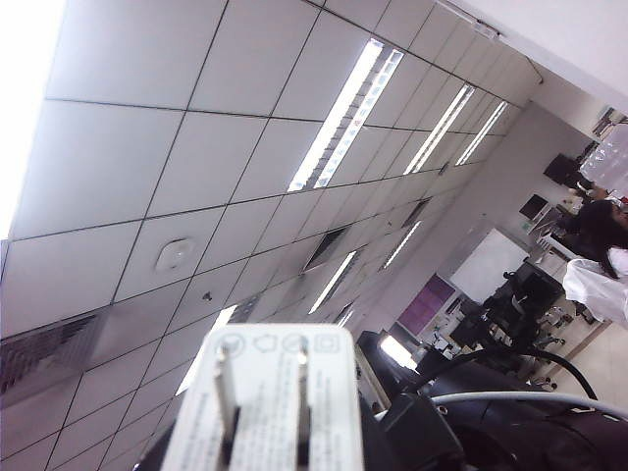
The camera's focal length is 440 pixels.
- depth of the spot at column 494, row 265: 7.4m
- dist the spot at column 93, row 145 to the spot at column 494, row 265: 6.9m
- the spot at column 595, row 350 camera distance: 5.3m
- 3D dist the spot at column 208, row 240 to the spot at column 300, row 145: 0.8m
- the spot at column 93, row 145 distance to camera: 1.7m
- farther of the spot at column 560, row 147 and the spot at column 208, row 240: the spot at column 560, row 147
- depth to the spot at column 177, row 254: 2.6m
